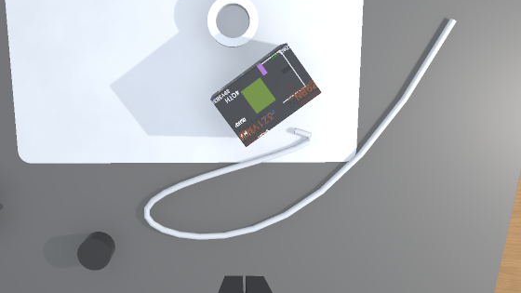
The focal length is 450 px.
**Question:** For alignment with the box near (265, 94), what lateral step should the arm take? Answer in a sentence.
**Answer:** The side-to-side move that centers the gripper on the box near (265, 94) is 0.026 m to the right.

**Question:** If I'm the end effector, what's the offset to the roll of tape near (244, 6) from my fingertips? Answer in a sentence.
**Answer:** Using the gripper's own axes, the move from the fingertips to the roll of tape is 0.008 m to the right, 0.102 m up and 0.328 m forward.

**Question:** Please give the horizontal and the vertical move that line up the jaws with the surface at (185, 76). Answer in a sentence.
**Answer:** For the TCP to aim directly at the surface at (185, 76), the required in-plane correction is 0.050 m to the left and 0.036 m up.

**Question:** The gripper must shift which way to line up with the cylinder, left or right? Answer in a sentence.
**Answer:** Aligning the TCP with the cylinder requires a shift to the left.

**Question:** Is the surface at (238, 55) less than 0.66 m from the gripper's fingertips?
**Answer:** Yes

